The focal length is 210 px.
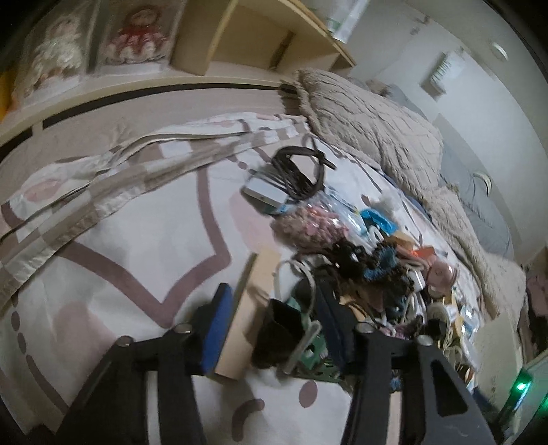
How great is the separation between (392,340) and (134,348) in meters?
0.106

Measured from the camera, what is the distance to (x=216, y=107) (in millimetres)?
316

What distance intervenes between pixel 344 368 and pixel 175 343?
0.065 meters

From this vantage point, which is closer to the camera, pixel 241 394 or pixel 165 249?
pixel 241 394

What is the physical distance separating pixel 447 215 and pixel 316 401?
67.1 cm

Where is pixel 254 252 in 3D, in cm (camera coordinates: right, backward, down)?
(-1.3, -16.5, 1.3)

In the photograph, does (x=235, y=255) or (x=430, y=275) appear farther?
(x=430, y=275)

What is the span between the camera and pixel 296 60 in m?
0.741

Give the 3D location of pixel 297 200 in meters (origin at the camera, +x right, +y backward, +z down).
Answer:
(0.024, -0.198, -0.033)

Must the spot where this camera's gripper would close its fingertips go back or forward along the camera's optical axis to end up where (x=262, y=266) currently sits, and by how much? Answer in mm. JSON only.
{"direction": "forward", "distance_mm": 26}

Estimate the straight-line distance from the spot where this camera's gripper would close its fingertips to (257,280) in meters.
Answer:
0.019

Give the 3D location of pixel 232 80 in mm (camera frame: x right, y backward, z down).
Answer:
(-98, -412, -381)

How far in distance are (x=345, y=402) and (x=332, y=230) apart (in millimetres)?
152

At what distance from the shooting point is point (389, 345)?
0.063m

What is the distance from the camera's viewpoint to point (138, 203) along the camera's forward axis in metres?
0.117

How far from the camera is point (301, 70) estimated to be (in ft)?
1.769

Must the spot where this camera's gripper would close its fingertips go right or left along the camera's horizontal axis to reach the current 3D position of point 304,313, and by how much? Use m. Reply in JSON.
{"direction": "right", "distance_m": 0.025}

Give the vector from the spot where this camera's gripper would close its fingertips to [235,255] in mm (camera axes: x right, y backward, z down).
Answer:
(-27, -24, -20)

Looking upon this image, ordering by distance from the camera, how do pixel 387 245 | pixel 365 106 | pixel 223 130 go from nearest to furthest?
pixel 387 245, pixel 223 130, pixel 365 106

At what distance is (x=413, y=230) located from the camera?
403 mm

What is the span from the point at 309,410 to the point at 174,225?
0.162 meters

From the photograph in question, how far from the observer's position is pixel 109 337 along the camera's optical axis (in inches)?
2.98

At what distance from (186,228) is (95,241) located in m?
0.065

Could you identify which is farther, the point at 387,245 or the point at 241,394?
the point at 387,245

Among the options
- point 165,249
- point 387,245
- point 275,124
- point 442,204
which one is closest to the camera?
point 165,249

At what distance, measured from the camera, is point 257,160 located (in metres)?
0.235

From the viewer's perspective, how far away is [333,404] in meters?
0.117
